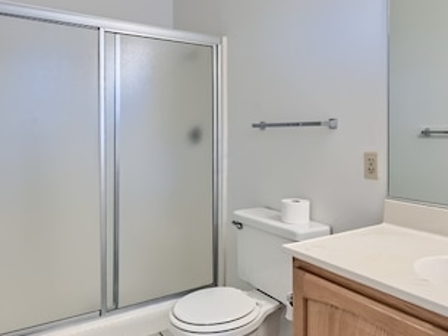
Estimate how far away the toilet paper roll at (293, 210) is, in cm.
182.1
